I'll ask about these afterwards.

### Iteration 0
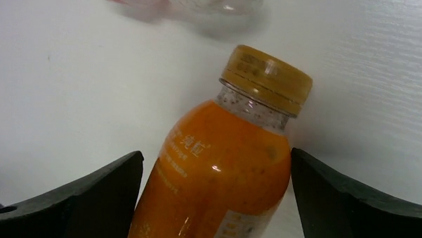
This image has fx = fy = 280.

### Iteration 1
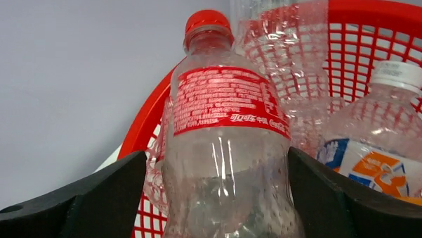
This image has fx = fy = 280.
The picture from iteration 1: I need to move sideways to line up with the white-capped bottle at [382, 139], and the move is 4 in right.
